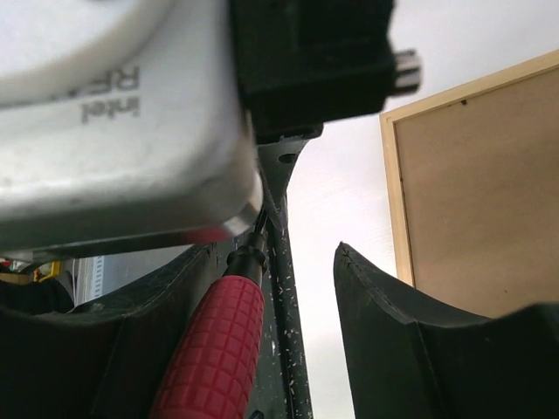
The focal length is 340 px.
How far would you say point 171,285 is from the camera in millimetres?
94

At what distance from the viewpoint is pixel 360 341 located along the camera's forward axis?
78 millimetres

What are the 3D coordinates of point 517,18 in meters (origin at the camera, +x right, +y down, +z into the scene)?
(0.243, -0.196, 0.348)

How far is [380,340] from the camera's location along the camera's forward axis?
0.205 ft

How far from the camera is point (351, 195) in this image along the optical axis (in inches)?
16.52

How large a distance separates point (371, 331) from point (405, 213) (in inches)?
12.63

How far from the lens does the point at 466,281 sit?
0.32 m

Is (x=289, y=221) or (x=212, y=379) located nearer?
(x=212, y=379)

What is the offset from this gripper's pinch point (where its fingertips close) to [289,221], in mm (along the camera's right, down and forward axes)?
(15, -1, 323)

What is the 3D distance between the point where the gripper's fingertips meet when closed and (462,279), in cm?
24.8

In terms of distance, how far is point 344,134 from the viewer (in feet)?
1.47

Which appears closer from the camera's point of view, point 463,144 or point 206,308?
point 206,308

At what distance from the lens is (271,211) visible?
17.9cm

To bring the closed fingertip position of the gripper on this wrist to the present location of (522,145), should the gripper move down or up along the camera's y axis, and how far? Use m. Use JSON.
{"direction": "up", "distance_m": 0.077}

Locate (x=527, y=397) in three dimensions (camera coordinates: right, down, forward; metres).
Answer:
(0.023, 0.018, 0.031)

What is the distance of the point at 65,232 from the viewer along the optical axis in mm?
42

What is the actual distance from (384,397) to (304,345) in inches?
14.35

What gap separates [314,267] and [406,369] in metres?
0.38

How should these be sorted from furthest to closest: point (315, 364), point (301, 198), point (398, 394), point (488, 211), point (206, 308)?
point (301, 198) > point (315, 364) > point (488, 211) > point (206, 308) > point (398, 394)

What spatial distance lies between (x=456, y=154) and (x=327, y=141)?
16.8cm

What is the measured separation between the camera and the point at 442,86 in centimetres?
38.0

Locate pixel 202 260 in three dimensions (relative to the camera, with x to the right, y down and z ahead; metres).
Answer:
(-0.027, 0.018, 0.118)

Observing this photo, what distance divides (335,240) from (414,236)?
0.316 ft

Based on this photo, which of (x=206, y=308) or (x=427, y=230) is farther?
(x=427, y=230)

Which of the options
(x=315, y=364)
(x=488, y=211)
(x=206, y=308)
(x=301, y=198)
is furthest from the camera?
(x=301, y=198)

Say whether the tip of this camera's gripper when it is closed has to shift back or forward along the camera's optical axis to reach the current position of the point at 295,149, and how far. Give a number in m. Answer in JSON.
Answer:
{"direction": "back", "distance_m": 0.027}

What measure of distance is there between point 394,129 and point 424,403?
1.254ft
